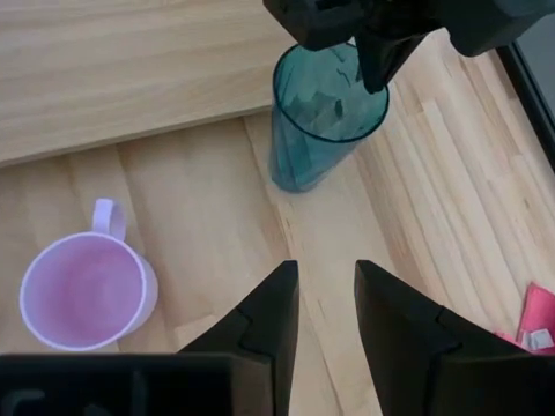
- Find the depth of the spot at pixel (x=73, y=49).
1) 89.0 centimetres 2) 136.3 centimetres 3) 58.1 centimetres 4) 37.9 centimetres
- 4) 37.9 centimetres
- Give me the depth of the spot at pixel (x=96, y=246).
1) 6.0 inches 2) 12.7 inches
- 2) 12.7 inches
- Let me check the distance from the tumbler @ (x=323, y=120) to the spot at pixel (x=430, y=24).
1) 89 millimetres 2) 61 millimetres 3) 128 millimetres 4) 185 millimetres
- 3) 128 millimetres
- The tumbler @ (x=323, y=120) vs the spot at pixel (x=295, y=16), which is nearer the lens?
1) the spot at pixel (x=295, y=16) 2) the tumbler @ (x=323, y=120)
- 1) the spot at pixel (x=295, y=16)
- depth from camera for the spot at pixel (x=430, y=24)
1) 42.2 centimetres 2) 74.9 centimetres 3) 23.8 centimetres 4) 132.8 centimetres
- 3) 23.8 centimetres
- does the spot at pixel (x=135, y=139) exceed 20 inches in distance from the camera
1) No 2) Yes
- 1) No
